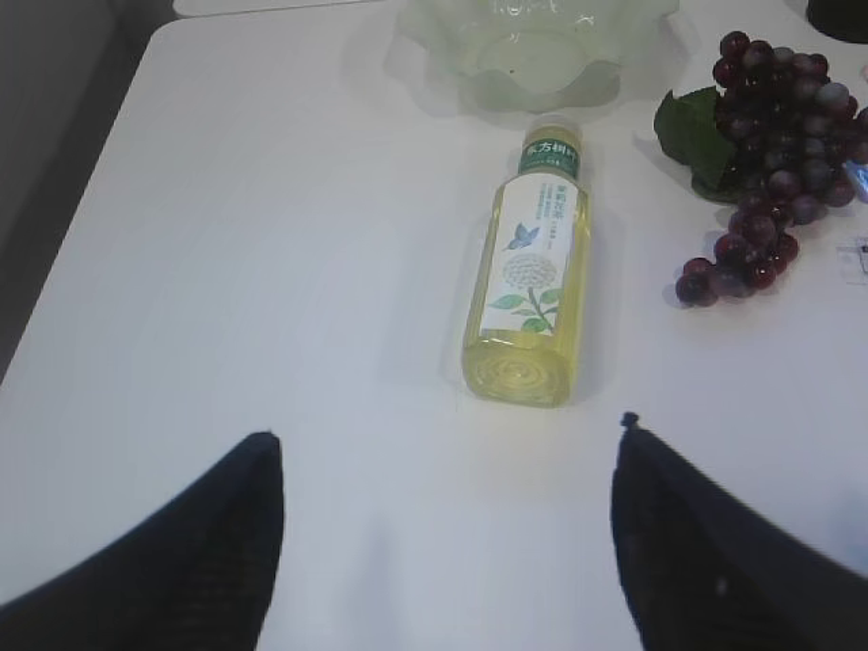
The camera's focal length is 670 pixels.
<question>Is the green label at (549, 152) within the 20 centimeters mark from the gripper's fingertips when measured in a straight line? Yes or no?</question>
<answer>no</answer>
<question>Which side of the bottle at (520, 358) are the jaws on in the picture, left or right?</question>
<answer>left</answer>
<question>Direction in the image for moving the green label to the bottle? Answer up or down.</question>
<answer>down</answer>
